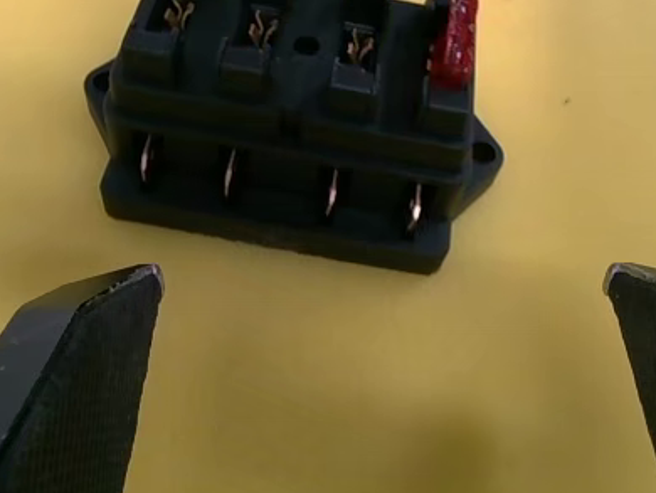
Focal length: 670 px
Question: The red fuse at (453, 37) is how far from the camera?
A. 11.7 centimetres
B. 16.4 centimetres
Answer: A. 11.7 centimetres

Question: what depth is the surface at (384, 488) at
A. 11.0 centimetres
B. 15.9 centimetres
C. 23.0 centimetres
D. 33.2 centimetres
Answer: A. 11.0 centimetres

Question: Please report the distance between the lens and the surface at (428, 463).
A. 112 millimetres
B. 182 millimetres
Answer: A. 112 millimetres

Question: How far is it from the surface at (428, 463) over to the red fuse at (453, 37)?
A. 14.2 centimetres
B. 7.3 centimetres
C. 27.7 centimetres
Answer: B. 7.3 centimetres

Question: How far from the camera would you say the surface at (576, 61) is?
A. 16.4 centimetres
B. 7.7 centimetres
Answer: A. 16.4 centimetres

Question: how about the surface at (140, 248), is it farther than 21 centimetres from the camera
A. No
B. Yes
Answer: A. No

